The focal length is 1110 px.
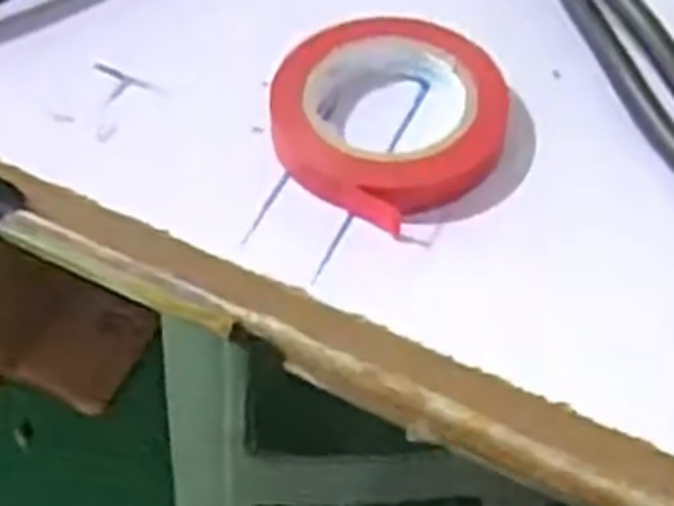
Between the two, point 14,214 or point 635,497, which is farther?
point 14,214

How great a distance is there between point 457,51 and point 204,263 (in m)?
0.088

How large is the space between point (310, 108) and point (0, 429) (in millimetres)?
946

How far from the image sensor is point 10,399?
3.795ft

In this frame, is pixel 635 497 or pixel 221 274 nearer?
pixel 635 497

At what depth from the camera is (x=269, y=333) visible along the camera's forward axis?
27.2cm

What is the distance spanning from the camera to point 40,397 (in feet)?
3.802

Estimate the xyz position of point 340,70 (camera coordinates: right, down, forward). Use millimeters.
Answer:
(1, -47, 289)

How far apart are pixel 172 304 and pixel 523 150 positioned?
0.099m

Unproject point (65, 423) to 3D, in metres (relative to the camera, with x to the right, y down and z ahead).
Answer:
(-0.276, 0.173, 1.146)

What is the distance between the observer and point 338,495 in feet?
3.211

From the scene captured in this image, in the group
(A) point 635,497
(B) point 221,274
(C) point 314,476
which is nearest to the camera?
(A) point 635,497

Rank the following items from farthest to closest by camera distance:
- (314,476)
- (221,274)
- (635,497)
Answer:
1. (314,476)
2. (221,274)
3. (635,497)

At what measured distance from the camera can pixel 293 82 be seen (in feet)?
0.931

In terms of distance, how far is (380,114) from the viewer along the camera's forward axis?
292mm

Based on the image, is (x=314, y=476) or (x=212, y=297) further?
(x=314, y=476)

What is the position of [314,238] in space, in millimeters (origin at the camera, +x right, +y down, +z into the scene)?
(-5, -3, 267)

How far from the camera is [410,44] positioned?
29.3cm

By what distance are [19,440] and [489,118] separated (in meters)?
0.955

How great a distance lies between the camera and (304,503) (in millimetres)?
977

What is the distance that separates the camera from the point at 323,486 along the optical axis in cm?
97.8

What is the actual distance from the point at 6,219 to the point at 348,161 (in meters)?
0.094
